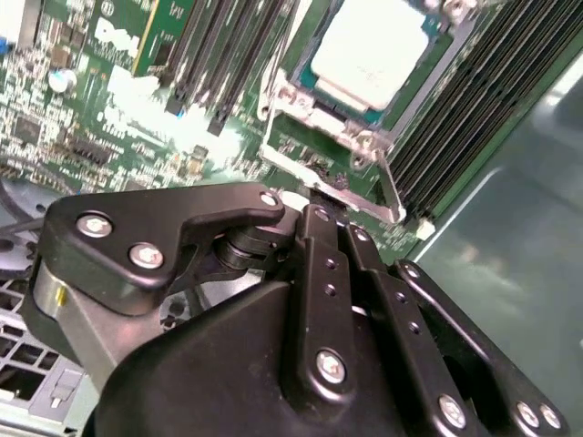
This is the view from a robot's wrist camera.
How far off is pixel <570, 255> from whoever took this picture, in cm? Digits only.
13.8
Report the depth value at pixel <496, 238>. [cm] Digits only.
17.4
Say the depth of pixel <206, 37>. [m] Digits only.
0.161
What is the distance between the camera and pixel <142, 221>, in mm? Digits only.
79
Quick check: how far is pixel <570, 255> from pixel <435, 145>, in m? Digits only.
0.081
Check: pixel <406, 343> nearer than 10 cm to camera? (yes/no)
Yes
